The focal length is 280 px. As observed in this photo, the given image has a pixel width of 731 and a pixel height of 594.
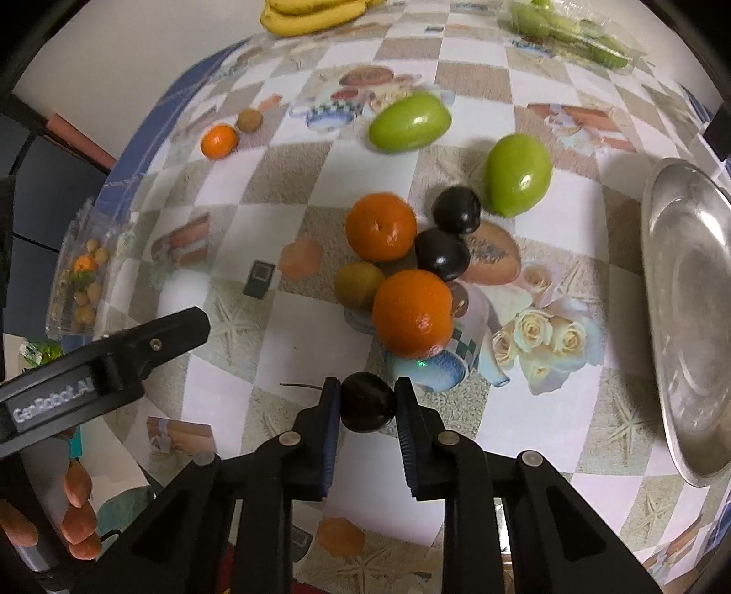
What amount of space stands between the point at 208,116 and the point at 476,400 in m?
0.421

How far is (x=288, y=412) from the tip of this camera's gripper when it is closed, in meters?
0.058

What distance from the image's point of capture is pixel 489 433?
125mm

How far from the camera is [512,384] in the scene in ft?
0.417

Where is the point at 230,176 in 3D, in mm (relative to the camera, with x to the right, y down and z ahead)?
(-120, -125, 211)

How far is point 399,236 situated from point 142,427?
27.8 cm

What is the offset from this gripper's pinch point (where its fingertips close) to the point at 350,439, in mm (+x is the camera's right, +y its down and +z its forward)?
(-9, 32, 14)

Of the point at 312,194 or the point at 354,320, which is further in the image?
the point at 312,194

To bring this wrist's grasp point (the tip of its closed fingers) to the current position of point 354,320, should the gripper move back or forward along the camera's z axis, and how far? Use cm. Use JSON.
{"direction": "forward", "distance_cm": 2.6}

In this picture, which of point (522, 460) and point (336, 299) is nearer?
point (522, 460)

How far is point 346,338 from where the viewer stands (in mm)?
155

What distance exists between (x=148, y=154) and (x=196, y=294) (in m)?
0.340

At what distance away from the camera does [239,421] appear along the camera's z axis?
164mm

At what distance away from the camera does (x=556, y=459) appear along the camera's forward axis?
11.1 cm

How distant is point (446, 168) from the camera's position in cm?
15.8

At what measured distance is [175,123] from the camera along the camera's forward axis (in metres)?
0.289

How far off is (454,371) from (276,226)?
148mm

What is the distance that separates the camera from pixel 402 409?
0.326 ft

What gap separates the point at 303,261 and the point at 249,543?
15.5cm

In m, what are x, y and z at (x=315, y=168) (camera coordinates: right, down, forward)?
(-0.036, -0.108, 0.184)

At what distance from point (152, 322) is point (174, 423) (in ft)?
0.460

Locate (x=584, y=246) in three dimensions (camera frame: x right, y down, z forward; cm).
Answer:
(13.2, -4.1, 12.6)

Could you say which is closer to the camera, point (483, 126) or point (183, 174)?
point (483, 126)

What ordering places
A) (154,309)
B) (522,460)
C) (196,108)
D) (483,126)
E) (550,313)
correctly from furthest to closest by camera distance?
(196,108), (154,309), (483,126), (550,313), (522,460)

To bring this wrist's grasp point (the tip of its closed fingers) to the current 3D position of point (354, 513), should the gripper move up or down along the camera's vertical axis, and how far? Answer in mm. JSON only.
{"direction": "down", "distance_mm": 79}

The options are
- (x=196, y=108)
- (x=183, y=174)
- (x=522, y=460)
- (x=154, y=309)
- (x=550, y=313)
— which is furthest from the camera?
(x=196, y=108)

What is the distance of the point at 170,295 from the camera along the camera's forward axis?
0.204 m
